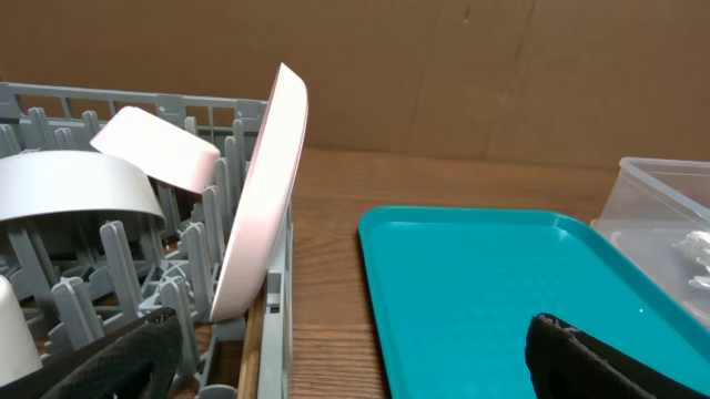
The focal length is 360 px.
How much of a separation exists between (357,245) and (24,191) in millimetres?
277

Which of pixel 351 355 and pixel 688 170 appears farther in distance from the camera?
pixel 688 170

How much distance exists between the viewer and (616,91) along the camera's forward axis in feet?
1.984

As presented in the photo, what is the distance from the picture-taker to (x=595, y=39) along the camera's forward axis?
555 millimetres

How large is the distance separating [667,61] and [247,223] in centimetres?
73.6

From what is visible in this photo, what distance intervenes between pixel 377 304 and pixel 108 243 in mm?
205

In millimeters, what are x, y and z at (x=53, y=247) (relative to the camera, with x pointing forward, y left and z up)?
(287, 243, -38)

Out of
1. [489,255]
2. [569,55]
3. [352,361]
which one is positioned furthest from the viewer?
[569,55]

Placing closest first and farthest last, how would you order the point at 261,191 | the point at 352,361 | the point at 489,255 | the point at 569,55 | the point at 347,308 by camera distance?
the point at 261,191 → the point at 352,361 → the point at 347,308 → the point at 489,255 → the point at 569,55

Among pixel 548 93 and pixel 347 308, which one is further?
pixel 548 93

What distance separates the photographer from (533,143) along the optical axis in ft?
2.117

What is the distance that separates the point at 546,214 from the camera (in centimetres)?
47.0

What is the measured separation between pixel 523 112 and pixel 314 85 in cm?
35.3

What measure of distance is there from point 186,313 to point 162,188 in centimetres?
16.2

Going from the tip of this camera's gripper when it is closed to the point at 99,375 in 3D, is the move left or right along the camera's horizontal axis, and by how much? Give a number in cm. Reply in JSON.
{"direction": "left", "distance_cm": 4.6}

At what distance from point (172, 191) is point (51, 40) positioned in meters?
0.375

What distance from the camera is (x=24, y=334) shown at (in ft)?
0.506

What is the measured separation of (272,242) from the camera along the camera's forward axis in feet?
0.614

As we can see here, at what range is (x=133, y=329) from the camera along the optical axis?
7.7 cm

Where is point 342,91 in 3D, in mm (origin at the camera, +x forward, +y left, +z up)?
(567, 22, 172)

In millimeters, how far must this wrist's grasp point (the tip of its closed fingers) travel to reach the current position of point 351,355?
202

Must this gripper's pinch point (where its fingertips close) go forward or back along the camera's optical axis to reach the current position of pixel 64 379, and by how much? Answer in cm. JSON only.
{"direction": "back", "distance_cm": 3.6}

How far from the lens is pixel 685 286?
0.374 m

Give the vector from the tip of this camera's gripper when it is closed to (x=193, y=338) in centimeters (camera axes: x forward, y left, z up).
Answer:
(12.7, 10.0, -5.2)

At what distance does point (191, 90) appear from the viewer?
0.550 metres

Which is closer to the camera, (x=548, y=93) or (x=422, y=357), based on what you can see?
(x=422, y=357)

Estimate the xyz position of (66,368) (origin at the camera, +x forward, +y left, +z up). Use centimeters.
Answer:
(6.2, 5.0, -2.9)
